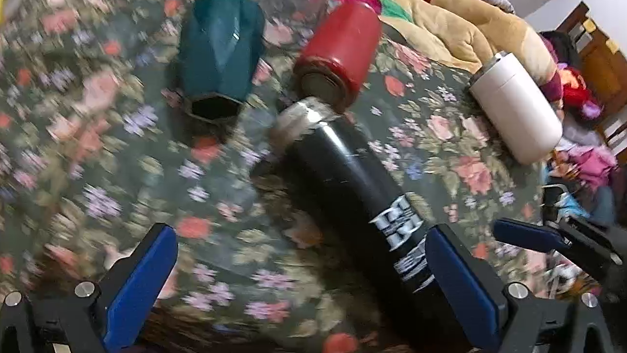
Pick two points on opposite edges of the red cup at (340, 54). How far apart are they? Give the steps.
Real size: about 5.5 cm
Edges: (310, 40), (369, 69)
Size in the image = sqrt((369 - 310)^2 + (69 - 40)^2) = 66 px
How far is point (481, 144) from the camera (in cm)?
31.6
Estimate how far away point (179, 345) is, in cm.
21.4
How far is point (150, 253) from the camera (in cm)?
8.8
